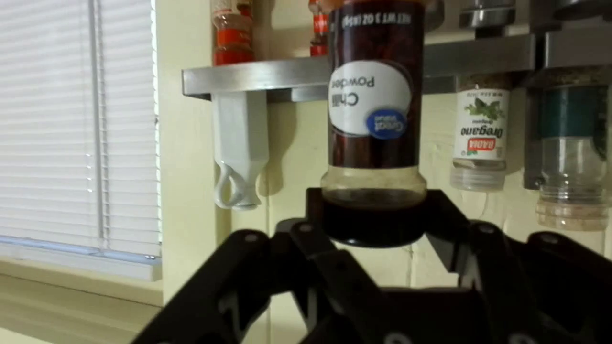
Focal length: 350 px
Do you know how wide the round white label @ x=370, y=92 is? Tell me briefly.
Around 34 mm across.
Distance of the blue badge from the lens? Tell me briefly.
Roughly 138 mm from the viewpoint.
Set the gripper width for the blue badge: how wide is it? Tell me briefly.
Just about 16 mm.
